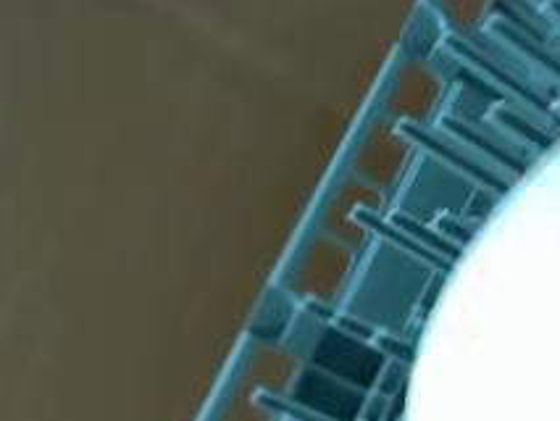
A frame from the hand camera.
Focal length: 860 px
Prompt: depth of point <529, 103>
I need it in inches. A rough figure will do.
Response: 19

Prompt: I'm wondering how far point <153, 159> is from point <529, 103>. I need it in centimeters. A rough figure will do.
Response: 27

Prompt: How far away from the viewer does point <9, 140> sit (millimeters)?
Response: 596

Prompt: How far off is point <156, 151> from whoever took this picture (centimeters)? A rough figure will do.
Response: 62

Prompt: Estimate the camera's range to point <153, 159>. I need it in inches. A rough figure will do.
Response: 24

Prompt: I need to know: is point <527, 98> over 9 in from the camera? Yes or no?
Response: yes

